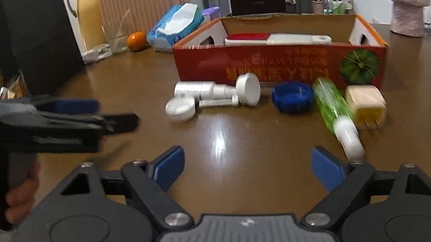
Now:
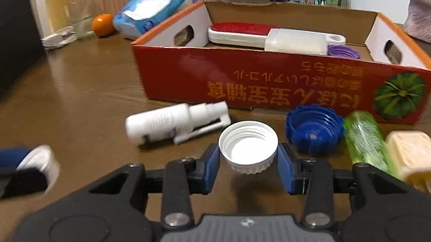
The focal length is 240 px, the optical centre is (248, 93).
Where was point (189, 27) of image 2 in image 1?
[210, 37]
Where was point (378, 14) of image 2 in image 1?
[356, 16]
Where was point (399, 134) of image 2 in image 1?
[353, 86]
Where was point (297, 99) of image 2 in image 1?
[286, 75]
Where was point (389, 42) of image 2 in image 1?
[363, 35]
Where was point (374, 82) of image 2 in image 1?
[337, 58]
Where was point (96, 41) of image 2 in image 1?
[130, 55]
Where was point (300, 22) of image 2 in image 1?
[295, 29]
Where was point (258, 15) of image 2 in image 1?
[263, 26]
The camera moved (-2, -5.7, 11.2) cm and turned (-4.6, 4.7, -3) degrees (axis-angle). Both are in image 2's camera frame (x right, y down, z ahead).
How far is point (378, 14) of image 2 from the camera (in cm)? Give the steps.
Same point in image 1: (356, 16)
Lens distortion: too large to triangulate
Estimated depth ≈ 36.1 cm
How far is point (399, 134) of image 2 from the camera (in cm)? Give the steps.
Same point in image 1: (353, 86)
Lens distortion: too large to triangulate
Estimated depth ≈ 16.7 cm
